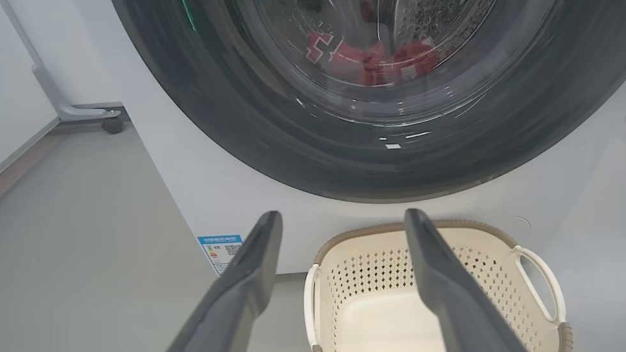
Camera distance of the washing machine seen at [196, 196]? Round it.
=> Estimated at 17 inches.
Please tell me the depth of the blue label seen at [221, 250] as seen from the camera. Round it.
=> The blue label seen at [221, 250] sits about 20 inches away.
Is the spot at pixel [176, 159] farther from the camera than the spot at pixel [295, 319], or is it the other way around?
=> That would be the spot at pixel [295, 319].
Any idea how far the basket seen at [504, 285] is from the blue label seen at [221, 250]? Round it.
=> Approximately 16 inches.
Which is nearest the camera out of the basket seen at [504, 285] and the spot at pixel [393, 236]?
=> Should be the basket seen at [504, 285].
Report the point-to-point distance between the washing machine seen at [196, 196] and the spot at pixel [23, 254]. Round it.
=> Roughly 14 inches.
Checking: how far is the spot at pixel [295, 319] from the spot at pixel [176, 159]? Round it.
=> Somewhere around 11 inches.
